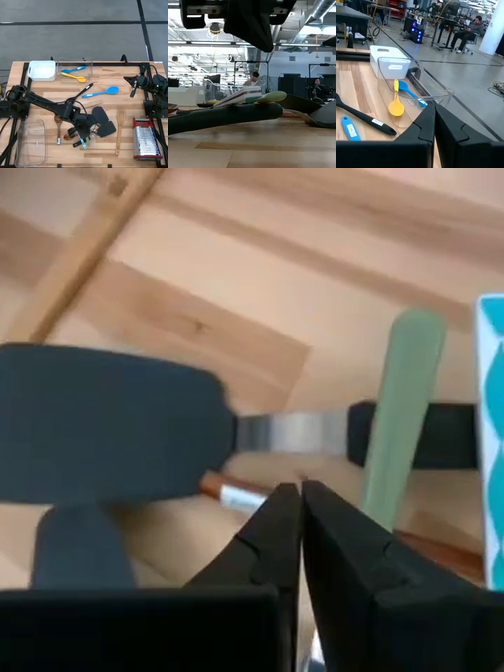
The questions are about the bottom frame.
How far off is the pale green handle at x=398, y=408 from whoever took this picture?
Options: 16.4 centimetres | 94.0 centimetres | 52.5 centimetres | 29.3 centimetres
16.4 centimetres

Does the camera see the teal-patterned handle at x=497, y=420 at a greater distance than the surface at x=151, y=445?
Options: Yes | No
No

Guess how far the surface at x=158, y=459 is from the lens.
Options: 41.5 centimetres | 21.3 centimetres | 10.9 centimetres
21.3 centimetres

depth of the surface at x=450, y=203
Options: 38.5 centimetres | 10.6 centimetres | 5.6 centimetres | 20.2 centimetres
20.2 centimetres

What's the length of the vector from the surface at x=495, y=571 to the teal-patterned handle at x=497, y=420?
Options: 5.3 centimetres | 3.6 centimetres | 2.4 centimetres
5.3 centimetres

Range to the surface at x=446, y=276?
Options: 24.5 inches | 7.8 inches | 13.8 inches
7.8 inches

